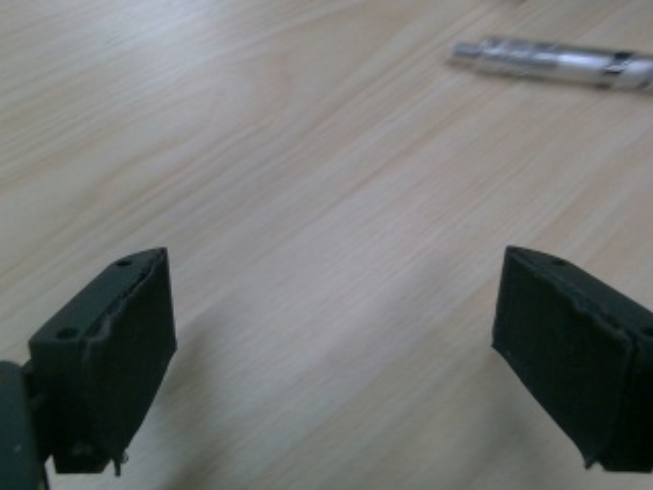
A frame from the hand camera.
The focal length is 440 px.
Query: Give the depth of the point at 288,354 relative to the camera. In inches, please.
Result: The camera is 4.5 in from the point at 288,354.
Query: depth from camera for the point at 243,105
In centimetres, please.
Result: Around 15.4 cm.
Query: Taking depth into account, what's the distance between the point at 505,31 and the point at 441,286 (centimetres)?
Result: approx 11.7 cm
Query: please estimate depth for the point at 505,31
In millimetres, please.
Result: It's about 181 mm away.
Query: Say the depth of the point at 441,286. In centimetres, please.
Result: The point at 441,286 sits about 12.7 cm away.
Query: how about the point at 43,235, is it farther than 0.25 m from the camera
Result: no
